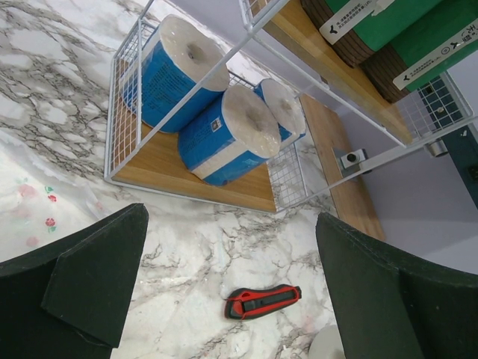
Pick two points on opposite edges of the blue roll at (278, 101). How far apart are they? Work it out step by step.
True size ≈ 11.2 cm
Endpoints: (268, 79), (297, 139)
Apparent size = sqrt((297 - 268)^2 + (139 - 79)^2) = 67 px
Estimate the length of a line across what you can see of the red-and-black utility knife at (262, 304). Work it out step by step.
True size ≈ 3.4 cm
Endpoints: (261, 290), (264, 315)
Apparent size = sqrt((264 - 261)^2 + (315 - 290)^2) = 25 px
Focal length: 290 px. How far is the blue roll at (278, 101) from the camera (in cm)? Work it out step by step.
Depth = focal length * true size / apparent size = 290 * 11.2 / 67 = 48.5 cm
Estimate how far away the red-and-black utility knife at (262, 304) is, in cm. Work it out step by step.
Depth = focal length * true size / apparent size = 290 * 3.4 / 25 = 39.4 cm
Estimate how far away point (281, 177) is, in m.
0.607
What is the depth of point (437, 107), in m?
0.552
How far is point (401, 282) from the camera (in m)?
0.070
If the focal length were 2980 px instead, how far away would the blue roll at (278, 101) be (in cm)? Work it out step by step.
Depth = focal length * true size / apparent size = 2980 * 11.2 / 67 = 498.1 cm
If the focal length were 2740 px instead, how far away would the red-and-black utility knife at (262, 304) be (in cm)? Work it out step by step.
Depth = focal length * true size / apparent size = 2740 * 3.4 / 25 = 372.6 cm
